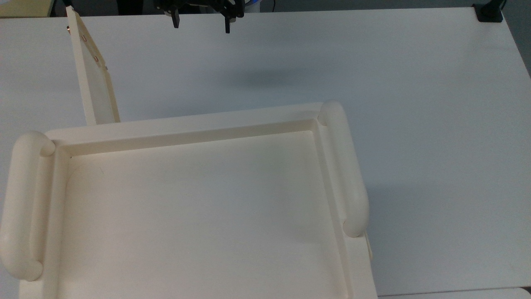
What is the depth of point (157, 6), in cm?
62.5
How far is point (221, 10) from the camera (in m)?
0.618
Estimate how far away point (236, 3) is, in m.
0.608
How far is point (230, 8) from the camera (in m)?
0.639
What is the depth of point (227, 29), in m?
0.668
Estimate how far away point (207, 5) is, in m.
0.618
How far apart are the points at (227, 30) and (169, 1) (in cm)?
11.0
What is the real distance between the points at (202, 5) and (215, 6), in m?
0.026
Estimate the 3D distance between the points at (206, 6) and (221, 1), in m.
0.025
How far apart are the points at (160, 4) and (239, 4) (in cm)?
13.4
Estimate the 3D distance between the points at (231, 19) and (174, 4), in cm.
9.9
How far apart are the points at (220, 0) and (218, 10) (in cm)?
2.1
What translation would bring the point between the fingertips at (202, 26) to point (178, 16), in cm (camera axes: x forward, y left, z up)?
-1.1, 4.2, 1.4
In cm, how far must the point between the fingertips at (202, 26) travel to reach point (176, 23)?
4.7
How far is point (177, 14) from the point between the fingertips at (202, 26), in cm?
4.8
